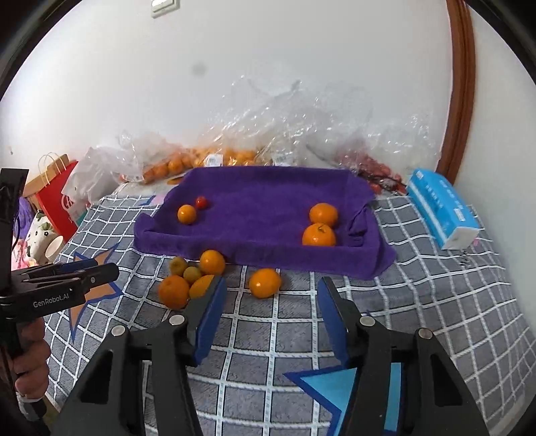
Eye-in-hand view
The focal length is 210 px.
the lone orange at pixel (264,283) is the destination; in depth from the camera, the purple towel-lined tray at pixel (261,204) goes closer
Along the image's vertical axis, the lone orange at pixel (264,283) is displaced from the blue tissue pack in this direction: down.
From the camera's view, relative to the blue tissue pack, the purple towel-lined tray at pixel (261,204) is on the left.
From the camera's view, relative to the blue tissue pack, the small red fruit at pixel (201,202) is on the left.
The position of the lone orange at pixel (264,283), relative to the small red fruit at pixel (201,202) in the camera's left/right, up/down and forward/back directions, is 11 cm to the right, 10 cm down and 12 cm back.
